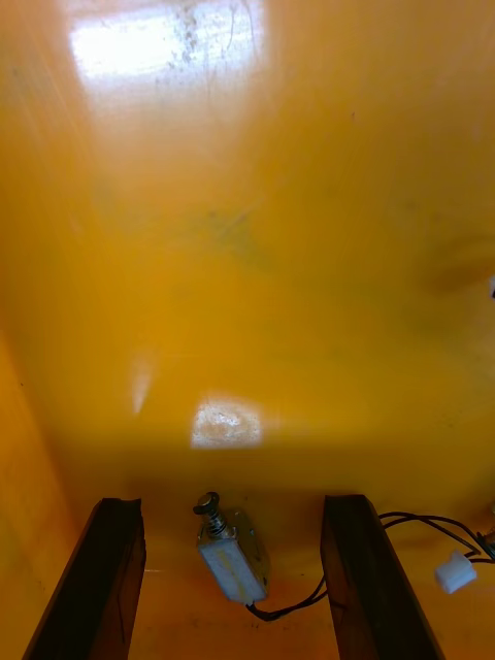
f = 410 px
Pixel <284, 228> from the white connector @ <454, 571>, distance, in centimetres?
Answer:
9.2
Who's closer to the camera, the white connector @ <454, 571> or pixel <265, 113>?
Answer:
pixel <265, 113>
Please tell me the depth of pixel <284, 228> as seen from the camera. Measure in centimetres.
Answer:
7.2
